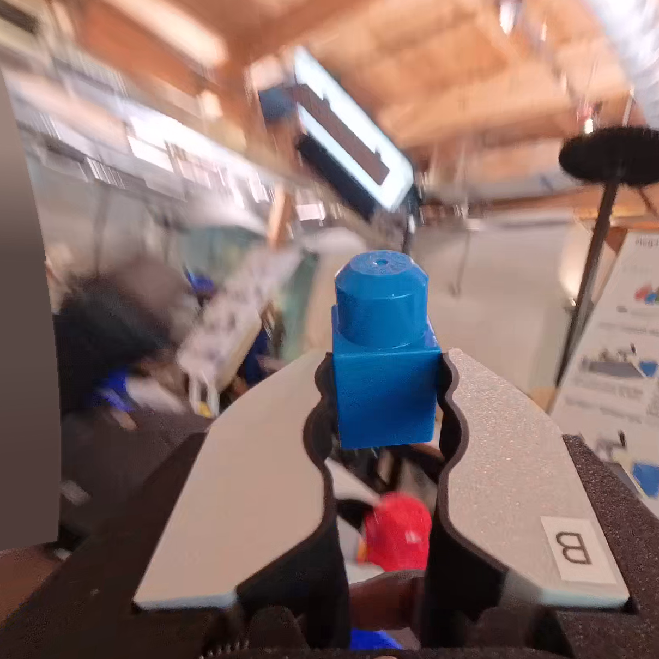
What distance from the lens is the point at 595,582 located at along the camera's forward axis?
0.056 metres

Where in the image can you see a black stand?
(599,245)

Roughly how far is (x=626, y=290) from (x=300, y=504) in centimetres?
57.0

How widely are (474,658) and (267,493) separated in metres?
0.043

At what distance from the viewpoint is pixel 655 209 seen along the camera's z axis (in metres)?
3.949

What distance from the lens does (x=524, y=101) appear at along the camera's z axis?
3350 millimetres

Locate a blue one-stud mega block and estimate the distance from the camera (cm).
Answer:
(381, 363), 12.3 cm

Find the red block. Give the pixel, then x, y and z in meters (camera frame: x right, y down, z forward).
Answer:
[398, 530], at (0.032, 0.092, 0.186)

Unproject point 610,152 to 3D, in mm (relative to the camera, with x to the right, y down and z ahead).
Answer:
(953, -588, 1445)

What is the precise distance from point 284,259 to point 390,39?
3.255 m

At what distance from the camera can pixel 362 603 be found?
165mm

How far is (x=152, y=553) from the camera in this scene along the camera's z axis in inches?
2.72

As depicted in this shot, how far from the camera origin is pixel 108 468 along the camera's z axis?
17.8cm

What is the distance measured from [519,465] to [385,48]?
14.676ft

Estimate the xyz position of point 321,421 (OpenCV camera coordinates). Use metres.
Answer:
(-0.001, 0.022, 0.100)

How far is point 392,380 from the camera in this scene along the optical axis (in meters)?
0.126

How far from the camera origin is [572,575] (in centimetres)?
5.7
